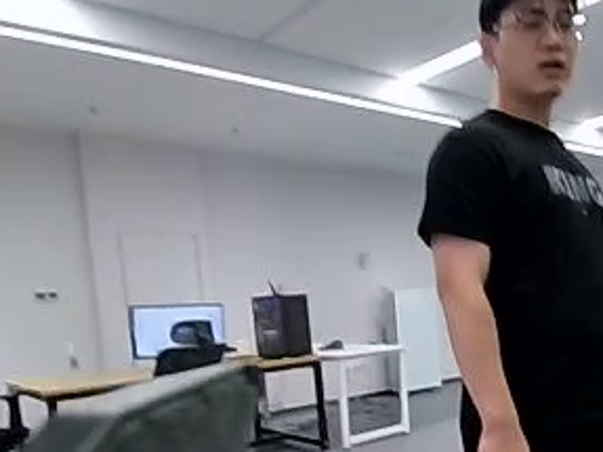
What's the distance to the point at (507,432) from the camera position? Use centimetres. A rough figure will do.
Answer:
approximately 84cm
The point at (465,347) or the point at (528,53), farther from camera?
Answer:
the point at (528,53)
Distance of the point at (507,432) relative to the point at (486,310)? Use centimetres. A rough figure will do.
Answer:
approximately 19cm
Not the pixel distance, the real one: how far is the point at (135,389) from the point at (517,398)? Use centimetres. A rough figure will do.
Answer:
approximately 95cm
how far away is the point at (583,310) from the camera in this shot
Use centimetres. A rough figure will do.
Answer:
approximately 96cm
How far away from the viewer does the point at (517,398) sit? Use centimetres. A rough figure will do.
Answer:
approximately 94cm
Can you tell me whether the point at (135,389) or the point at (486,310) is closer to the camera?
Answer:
the point at (135,389)
